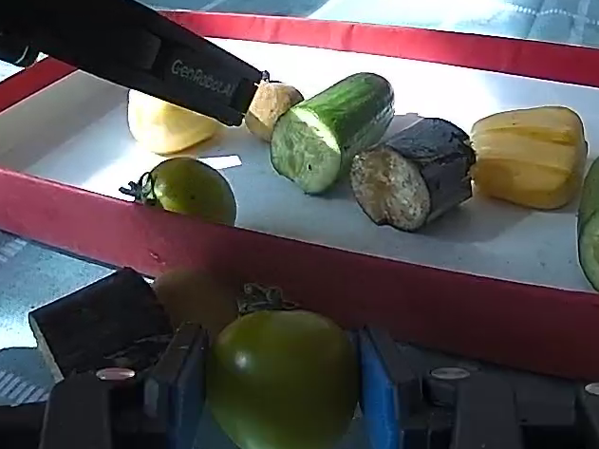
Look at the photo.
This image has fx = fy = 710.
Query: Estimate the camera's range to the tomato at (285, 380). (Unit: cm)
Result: The camera is 12.6 cm from the tomato at (285, 380).
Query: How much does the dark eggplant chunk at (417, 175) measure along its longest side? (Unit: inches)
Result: Roughly 1.8 in at its longest.
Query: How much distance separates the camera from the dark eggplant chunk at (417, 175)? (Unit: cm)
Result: Roughly 24.0 cm from the viewpoint.
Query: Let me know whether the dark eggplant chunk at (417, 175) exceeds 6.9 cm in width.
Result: No.
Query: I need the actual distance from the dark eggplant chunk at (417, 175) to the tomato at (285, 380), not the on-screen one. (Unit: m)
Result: ~0.128 m
